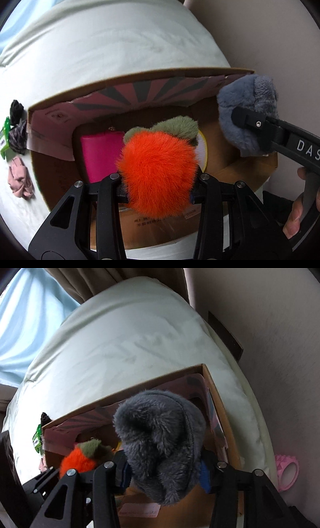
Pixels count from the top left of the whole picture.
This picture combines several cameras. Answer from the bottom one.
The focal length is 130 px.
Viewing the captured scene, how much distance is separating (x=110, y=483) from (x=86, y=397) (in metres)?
0.272

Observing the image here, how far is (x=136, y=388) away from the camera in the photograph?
0.134m

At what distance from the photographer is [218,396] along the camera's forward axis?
10.9 centimetres

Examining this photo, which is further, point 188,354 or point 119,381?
point 119,381

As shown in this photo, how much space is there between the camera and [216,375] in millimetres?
206

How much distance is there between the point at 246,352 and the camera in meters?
0.371

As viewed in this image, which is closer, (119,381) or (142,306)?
(119,381)

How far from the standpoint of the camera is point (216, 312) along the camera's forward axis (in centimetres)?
42.1

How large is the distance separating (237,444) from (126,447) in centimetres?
16.9

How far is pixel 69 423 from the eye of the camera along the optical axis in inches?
7.16

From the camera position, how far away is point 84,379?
302 millimetres

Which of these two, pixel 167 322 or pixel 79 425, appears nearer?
pixel 79 425

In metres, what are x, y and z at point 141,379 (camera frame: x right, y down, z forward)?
(-0.034, -0.034, 0.248)

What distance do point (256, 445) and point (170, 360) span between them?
21.4 centimetres

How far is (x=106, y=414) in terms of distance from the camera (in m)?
0.180

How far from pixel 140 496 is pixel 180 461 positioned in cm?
15.1

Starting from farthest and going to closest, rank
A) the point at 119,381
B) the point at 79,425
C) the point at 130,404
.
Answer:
the point at 119,381 → the point at 79,425 → the point at 130,404

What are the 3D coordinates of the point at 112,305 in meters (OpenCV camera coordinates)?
(-0.163, -0.320, 0.344)

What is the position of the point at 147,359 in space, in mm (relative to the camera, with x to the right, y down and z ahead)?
(-25, -79, 257)

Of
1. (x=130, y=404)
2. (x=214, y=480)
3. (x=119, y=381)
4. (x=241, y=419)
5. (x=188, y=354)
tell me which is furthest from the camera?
(x=119, y=381)

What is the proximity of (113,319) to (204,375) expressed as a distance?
351mm

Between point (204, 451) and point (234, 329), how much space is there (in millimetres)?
477

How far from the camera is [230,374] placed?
0.202 m
